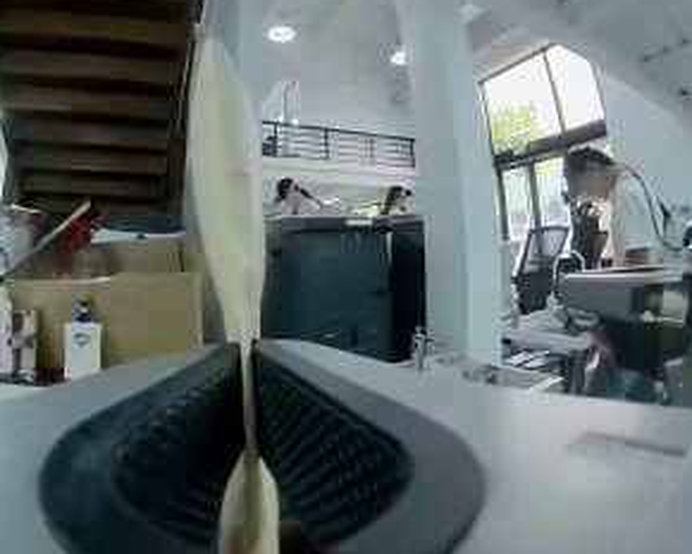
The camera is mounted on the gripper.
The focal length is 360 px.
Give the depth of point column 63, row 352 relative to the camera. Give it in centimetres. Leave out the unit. 77
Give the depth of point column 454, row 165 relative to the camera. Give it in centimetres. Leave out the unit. 144
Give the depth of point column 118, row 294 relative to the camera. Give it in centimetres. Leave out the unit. 81
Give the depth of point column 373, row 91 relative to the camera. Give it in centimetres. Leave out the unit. 649
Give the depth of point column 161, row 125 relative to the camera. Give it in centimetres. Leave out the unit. 211
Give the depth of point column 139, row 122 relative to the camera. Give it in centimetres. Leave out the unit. 204
